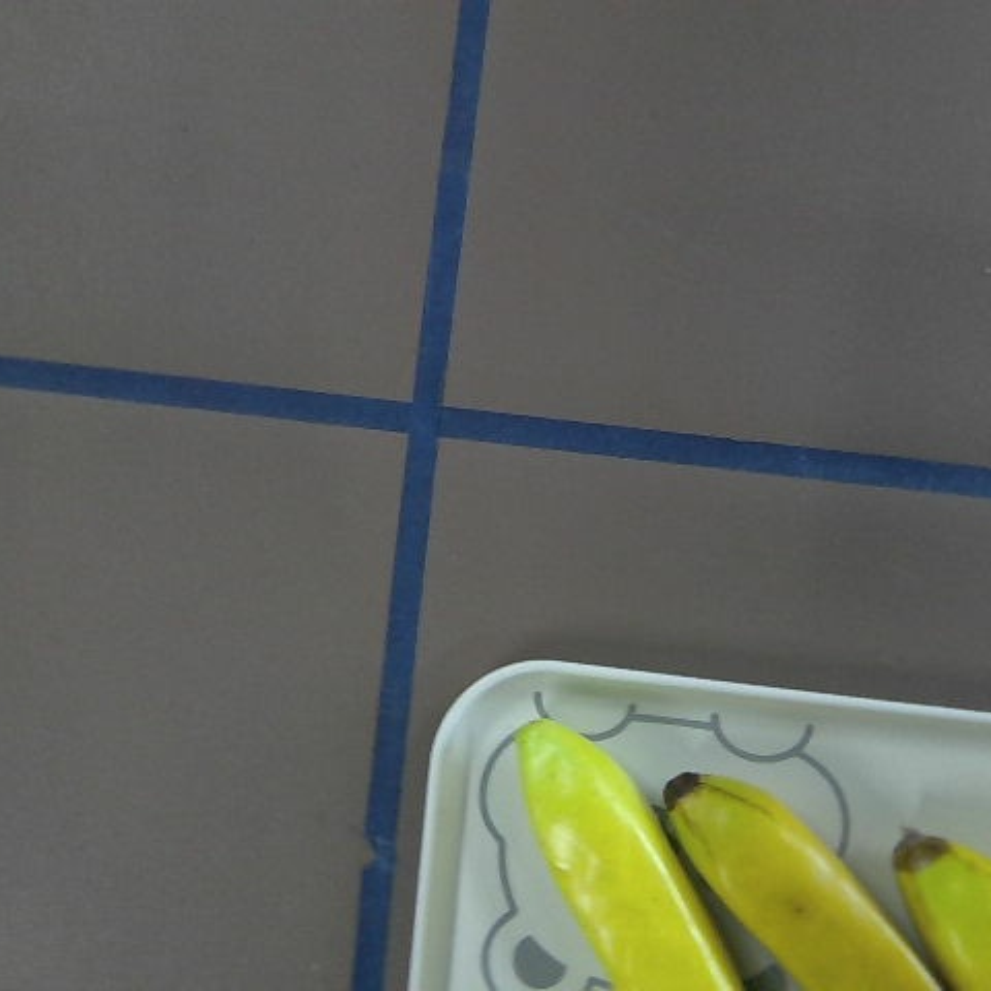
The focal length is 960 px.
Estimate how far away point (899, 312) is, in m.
0.307
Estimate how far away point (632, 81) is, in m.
0.313
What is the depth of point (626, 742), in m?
0.302
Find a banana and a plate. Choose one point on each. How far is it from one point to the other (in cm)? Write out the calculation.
Banana: at (779, 878), depth ≈ 26.8 cm
Plate: at (870, 769), depth ≈ 29.9 cm
Offset in the image plane ≈ 4.2 cm
Depth offset = 29.9 - 26.8 = 3.1 cm
Distance = √(offset in the image plane² + depth offset²) = √(4.2² + 3.1²) = 5.2 cm
